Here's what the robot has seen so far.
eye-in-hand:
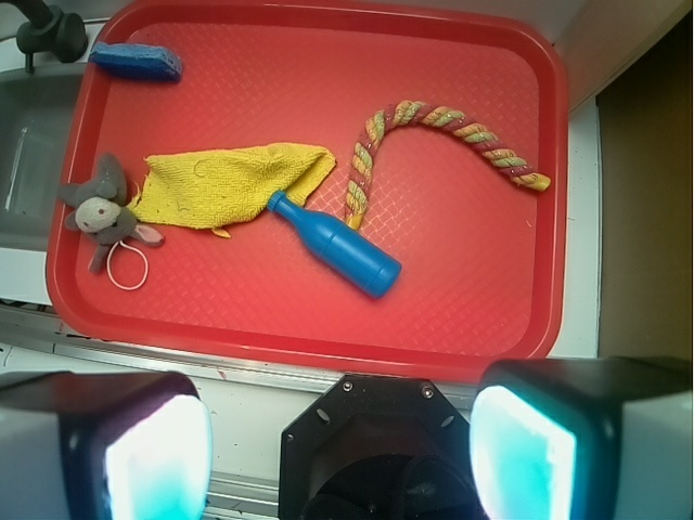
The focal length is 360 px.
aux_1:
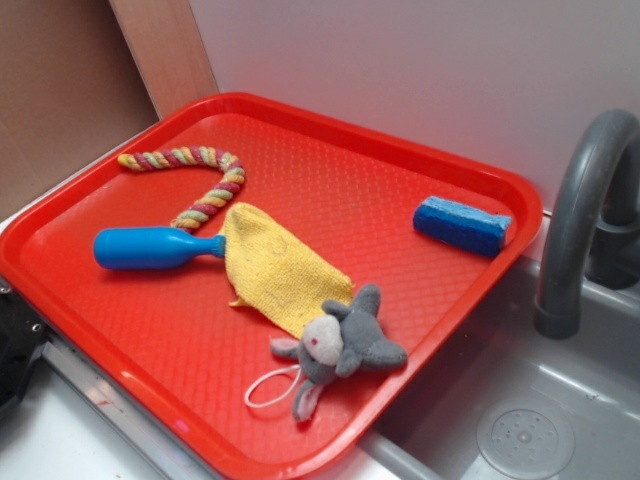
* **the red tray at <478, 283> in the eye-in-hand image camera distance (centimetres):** 28.5
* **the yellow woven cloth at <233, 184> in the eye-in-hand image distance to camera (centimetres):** 27.3
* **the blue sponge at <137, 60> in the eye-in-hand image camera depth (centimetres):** 29.5
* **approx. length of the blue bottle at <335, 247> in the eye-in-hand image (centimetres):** 11.4
